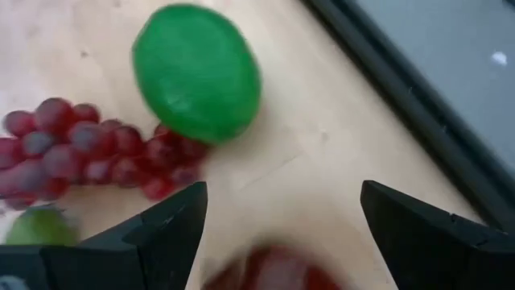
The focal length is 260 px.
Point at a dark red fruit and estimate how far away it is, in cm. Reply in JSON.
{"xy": [18, 120], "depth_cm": 15.0}
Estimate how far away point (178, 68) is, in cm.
13.4
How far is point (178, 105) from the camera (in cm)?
13.6
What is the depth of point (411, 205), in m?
0.080
